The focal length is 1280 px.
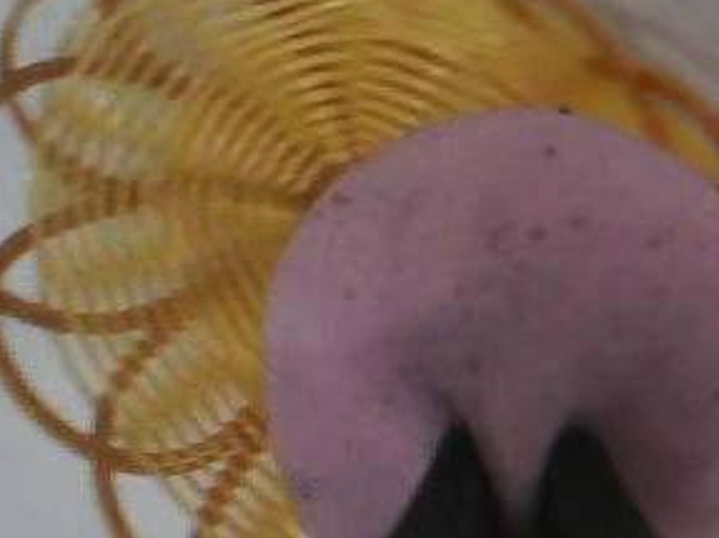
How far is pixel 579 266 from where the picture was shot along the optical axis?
115 millimetres

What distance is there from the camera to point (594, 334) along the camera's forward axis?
0.378 feet

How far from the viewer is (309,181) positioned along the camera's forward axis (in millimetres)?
237

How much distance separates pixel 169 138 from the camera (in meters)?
0.23

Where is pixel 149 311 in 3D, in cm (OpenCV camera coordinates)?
(-3.7, 0.7, 23.9)

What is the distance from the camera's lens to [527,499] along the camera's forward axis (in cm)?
11.3

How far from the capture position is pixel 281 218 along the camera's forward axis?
239mm

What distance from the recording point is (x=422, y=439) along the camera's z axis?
119mm

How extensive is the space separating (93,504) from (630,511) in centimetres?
19.6

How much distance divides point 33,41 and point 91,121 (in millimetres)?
20

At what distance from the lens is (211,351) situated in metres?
0.24

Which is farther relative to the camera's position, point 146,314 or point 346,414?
point 146,314

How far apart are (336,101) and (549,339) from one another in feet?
0.41

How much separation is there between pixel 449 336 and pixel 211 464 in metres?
0.13

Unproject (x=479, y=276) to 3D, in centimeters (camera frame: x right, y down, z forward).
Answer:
(1.1, 0.1, 11.6)

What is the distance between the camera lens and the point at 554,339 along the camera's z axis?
0.12 m

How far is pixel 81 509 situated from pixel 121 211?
0.08 metres

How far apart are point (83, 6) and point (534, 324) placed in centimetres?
14.3

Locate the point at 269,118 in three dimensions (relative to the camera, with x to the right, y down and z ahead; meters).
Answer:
(-0.016, -0.027, 0.234)
